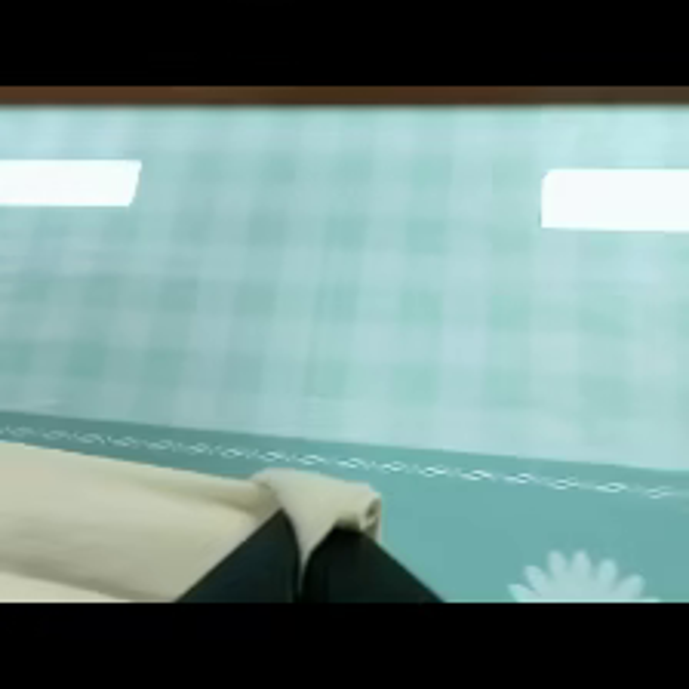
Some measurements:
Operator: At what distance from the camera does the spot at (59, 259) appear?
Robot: 29.5 inches
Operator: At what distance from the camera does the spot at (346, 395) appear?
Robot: 25.2 inches
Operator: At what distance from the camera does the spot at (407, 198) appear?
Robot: 27.9 inches
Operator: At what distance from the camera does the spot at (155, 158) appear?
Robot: 30.7 inches
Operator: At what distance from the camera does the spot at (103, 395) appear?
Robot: 26.9 inches
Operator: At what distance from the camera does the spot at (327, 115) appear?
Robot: 30.0 inches
